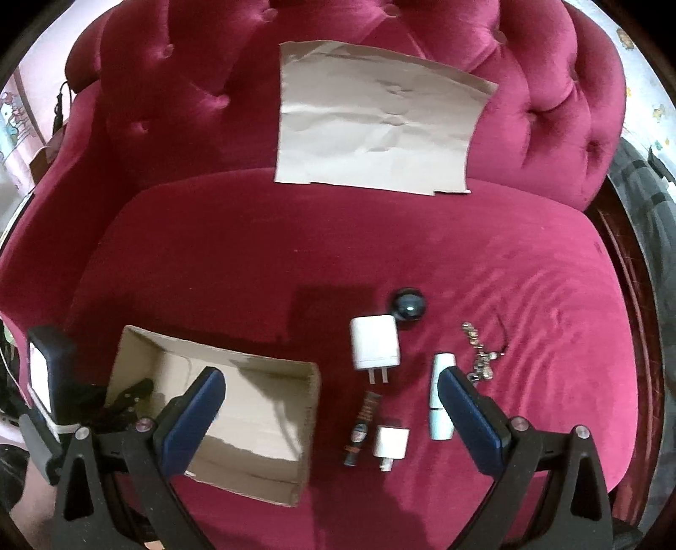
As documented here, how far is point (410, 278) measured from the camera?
0.300m

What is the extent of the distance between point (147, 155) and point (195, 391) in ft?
1.780

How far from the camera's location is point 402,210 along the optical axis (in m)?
0.347

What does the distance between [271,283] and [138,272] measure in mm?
229

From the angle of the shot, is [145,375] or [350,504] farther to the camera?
[145,375]

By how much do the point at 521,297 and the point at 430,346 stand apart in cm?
15.6

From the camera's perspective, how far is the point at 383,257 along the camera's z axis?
1.026ft

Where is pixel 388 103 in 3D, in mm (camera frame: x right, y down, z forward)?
(80, -278, 304)

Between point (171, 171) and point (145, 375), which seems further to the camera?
point (171, 171)

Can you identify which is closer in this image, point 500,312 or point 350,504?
point 350,504

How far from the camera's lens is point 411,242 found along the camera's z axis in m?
0.322

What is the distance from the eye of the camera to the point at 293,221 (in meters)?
0.341

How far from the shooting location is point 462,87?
0.823 feet

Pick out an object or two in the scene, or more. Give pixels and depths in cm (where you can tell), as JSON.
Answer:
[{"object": "dark stick", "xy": [361, 430], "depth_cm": 22.4}, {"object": "dark ball", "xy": [408, 306], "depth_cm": 24.6}, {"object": "white charger", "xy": [374, 347], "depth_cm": 24.5}, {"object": "small white plug", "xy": [391, 444], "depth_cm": 20.4}, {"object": "metal chain", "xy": [480, 356]}, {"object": "tufted backrest", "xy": [190, 106], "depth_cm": 31.3}]

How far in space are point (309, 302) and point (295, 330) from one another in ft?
0.117

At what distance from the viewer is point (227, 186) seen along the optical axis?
1.269 feet

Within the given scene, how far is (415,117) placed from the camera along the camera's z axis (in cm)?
31.9

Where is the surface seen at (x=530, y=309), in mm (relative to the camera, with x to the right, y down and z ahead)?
(263, 23, 276)
